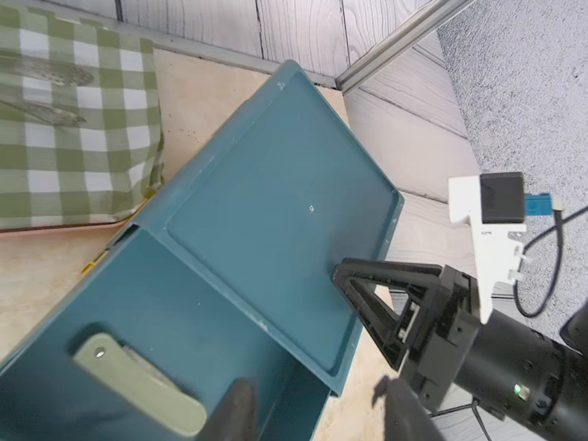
| tool tip to the pulled-out drawer seen at 59,407 along axis (centimeters) | 6.8 |
| TCP correction for the pulled-out drawer seen at 59,407 (centimeters) | 14.9 left, 11.3 down |
